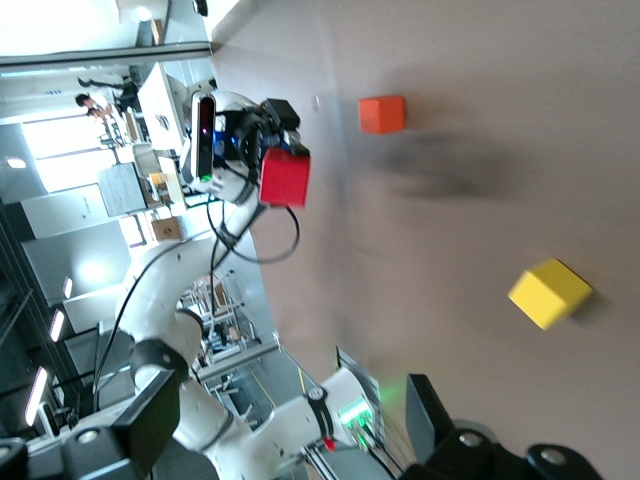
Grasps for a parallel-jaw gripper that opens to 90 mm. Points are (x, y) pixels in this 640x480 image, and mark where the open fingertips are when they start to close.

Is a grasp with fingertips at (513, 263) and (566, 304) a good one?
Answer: No

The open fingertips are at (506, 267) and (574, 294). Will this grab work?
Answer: No

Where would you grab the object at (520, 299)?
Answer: [[524, 270], [584, 313]]

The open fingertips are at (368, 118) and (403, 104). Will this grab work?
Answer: Yes

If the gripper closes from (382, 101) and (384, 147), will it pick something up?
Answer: No

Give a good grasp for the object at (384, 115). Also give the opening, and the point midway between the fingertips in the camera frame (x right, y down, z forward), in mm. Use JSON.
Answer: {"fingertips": [[383, 90], [392, 136]], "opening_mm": 69, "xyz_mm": [100, -194, 586]}

